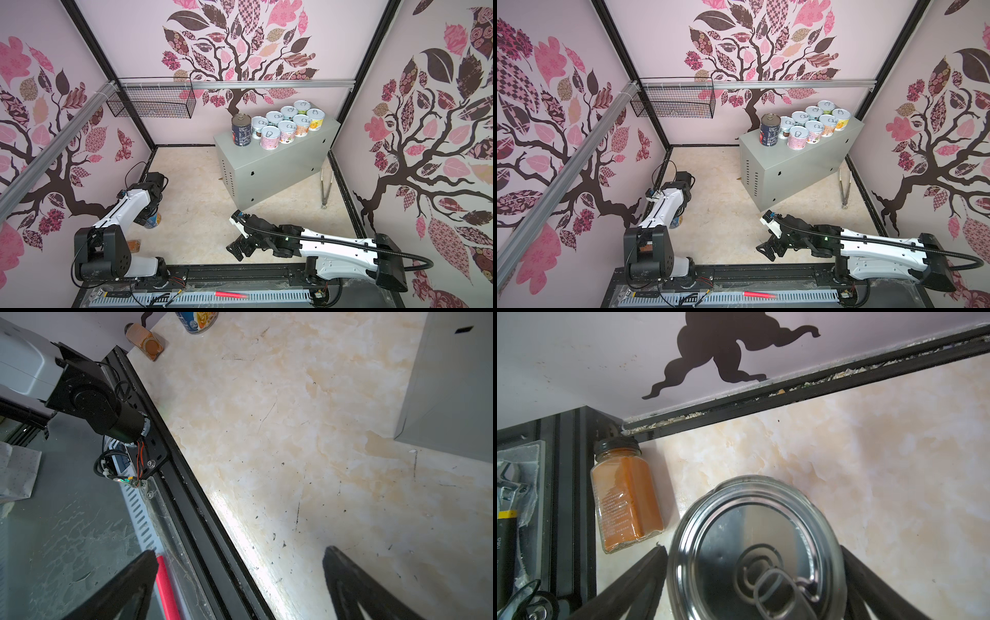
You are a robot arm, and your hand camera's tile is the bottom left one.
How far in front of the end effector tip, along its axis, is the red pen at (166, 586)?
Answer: 3.0 in
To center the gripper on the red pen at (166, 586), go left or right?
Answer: left
